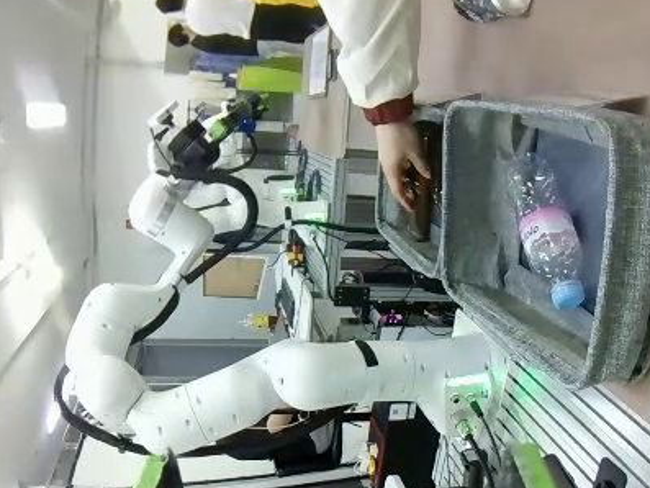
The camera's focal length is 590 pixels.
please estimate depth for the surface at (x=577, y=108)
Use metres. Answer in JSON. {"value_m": 0.44}
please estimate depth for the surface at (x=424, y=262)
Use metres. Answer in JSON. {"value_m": 0.82}
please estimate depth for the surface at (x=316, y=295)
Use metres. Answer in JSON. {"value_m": 2.76}
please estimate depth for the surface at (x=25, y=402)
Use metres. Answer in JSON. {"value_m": 3.83}
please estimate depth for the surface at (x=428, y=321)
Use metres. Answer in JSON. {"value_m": 2.82}
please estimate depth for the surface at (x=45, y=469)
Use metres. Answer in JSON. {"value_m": 3.93}
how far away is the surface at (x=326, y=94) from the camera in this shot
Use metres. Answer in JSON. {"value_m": 2.70}
